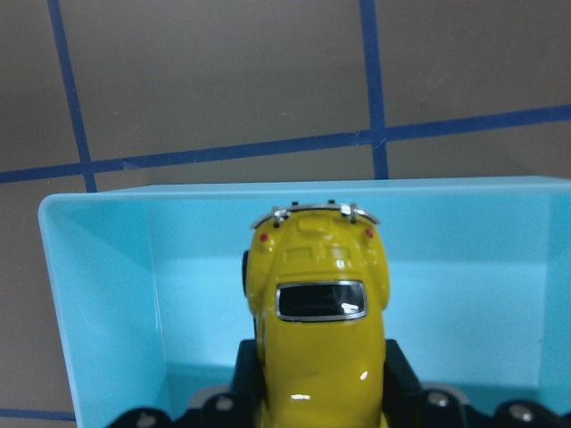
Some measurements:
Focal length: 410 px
I need the actual distance from the point at [475, 261] to the point at [419, 21], not the on-screen one. In centimeters, please. No need to be exact. Return JSON. -> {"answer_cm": 17}
For this image, is the point at [419, 21] less than 40 cm away from the camera? Return JSON. -> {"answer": true}
What depth would a depth sensor at the camera report for the point at [533, 331] in centimeters? No need to be exact. Return JSON. -> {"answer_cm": 30}
